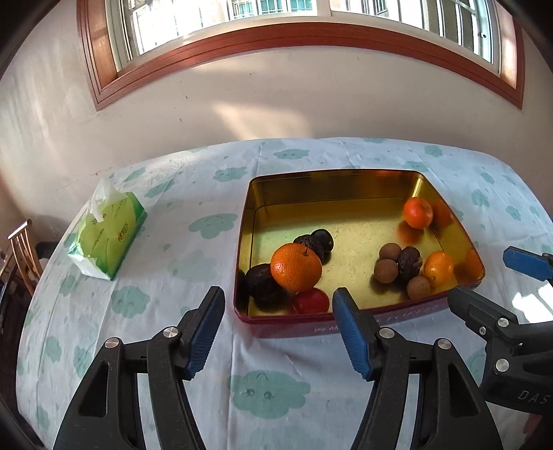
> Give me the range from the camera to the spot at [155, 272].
234 mm.
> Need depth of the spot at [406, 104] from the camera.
425 mm.
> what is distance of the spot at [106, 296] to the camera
212 mm.
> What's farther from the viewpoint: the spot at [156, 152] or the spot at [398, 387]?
The spot at [156, 152].
